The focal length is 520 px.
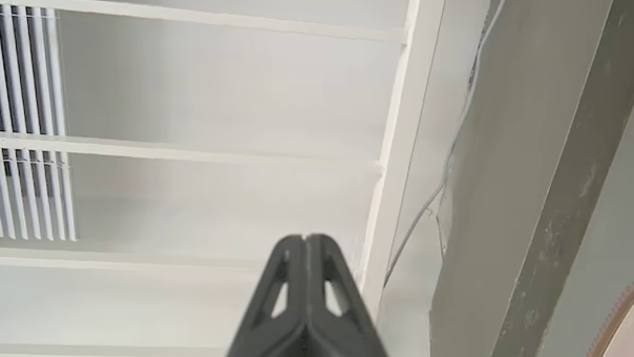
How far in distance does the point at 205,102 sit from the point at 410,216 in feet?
1.59

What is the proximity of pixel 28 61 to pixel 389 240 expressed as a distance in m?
0.61

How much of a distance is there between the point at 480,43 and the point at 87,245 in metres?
0.84

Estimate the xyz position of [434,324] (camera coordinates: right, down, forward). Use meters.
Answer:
(0.236, 0.295, 1.034)

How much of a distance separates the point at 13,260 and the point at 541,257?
82.3cm

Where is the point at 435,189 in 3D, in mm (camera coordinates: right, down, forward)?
(248, 24, 1098)

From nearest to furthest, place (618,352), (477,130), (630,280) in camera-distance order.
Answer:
(618,352) < (630,280) < (477,130)

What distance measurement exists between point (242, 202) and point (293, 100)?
23.3 centimetres

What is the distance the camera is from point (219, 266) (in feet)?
2.77

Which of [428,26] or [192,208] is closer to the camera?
[428,26]

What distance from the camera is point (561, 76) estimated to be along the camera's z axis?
2.310 ft

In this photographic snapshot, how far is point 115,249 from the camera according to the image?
40.08 inches

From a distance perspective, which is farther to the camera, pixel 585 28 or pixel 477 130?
pixel 477 130

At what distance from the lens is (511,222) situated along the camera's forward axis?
0.79m

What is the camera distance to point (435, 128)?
1048 millimetres

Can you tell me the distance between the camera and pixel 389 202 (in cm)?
82.8

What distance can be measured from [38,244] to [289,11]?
614mm

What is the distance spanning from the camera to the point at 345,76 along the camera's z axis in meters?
1.01

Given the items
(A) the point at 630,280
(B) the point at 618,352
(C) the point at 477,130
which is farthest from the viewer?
(C) the point at 477,130

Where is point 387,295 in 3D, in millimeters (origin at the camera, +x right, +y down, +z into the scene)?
(148, 245, 1072)

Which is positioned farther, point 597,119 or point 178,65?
point 178,65

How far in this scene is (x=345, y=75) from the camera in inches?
39.89

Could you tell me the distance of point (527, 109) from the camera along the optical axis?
77.3 centimetres
